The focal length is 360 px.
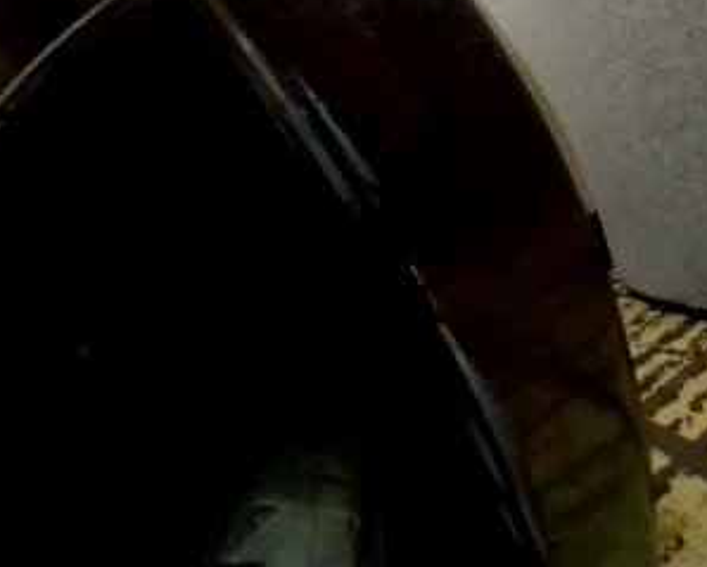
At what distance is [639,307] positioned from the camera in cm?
44.6

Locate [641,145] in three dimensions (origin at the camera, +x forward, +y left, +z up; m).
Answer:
(0.347, -0.311, 0.170)

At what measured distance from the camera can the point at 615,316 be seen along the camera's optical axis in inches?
2.05

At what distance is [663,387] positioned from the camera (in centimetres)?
28.6

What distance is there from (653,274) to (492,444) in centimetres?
51.5

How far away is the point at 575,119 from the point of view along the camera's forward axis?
43.6 centimetres

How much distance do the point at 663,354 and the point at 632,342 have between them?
5.4 centimetres

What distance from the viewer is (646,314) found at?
1.376ft

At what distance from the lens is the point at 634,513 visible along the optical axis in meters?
0.056

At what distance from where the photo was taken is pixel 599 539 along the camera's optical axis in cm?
5.6

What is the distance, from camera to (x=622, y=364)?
0.173ft

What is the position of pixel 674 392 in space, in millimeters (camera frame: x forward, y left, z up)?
(270, -311, -82)

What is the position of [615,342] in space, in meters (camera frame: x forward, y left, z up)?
(0.052, -0.044, -0.007)

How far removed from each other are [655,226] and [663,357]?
0.157 m

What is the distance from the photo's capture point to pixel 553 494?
54mm
